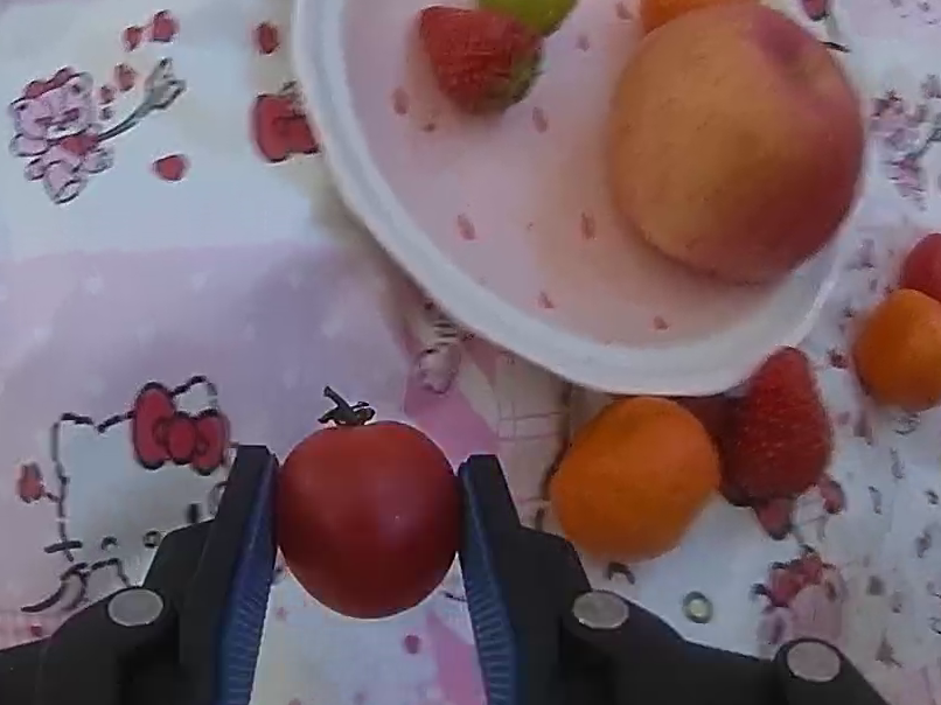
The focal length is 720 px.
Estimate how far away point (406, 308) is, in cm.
18.3
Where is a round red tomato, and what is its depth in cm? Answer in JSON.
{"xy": [369, 503], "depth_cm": 10.5}
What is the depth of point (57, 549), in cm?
14.5
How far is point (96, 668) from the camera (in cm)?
6.7
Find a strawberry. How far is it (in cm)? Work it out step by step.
Pixel: (486, 61)
Endpoints: (426, 56), (539, 64)
Span in pixels = √((539 − 426)² + (64 − 56)²) = 113 px
Physical span ≈ 3.2 cm
Distance = focal length × physical span ÷ span in pixels = 720 × 3.2 ÷ 113 = 20.4 cm
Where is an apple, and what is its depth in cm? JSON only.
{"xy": [739, 124], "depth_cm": 15.7}
